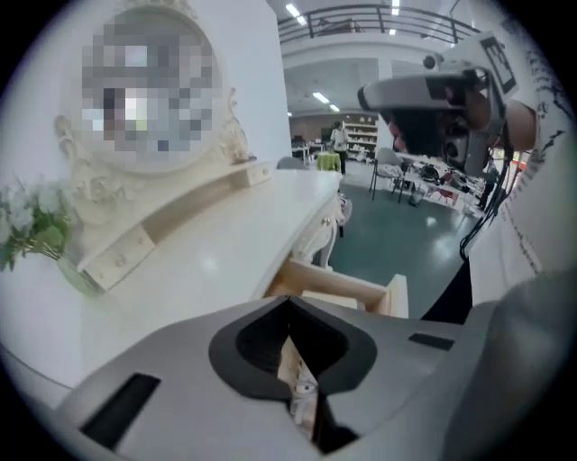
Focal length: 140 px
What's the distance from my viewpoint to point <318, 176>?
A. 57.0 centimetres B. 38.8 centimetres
A
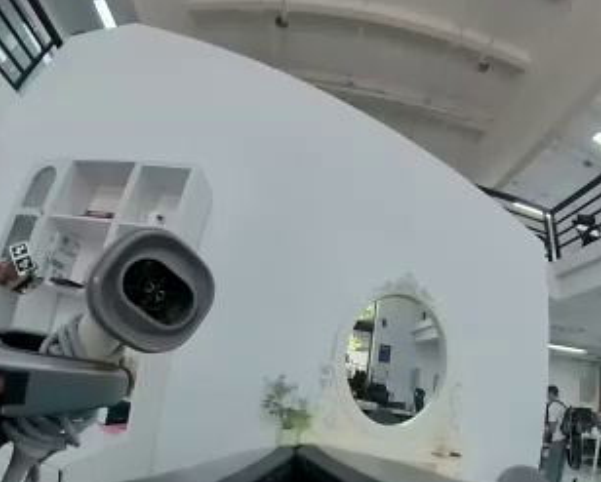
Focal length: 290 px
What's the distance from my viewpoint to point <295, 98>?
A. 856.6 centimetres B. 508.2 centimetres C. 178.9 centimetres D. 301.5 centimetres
C
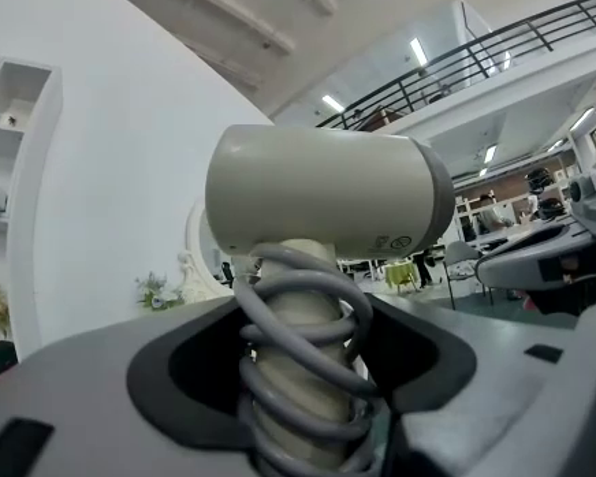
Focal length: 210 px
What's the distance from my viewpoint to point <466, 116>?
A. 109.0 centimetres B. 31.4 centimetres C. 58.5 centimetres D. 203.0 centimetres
D
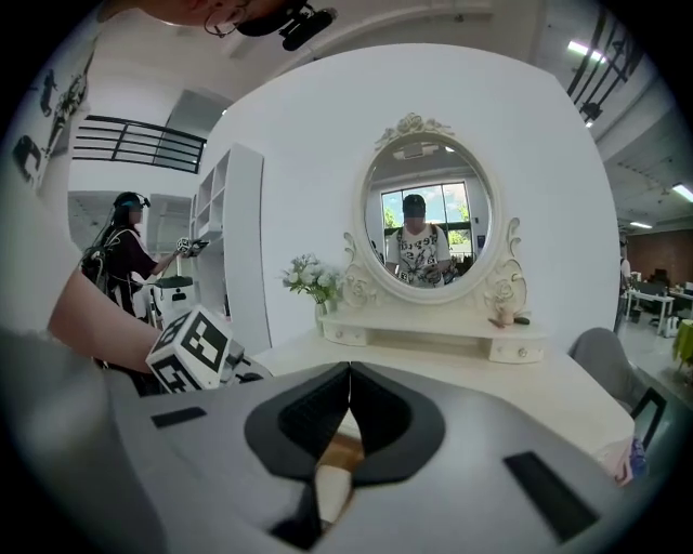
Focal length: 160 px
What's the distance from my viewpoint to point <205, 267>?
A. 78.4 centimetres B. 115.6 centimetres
B
